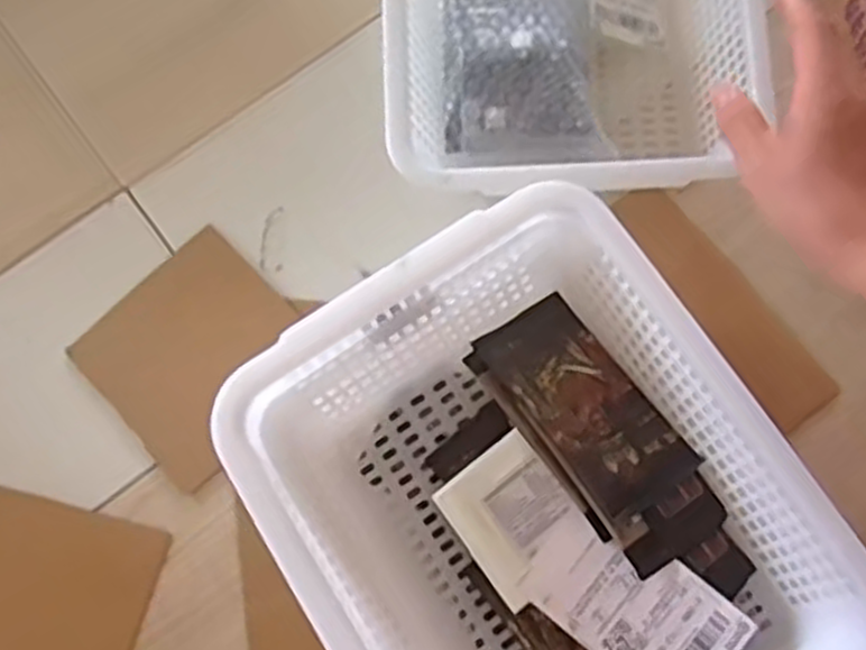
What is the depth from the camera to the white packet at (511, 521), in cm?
55.1
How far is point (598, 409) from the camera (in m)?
0.552
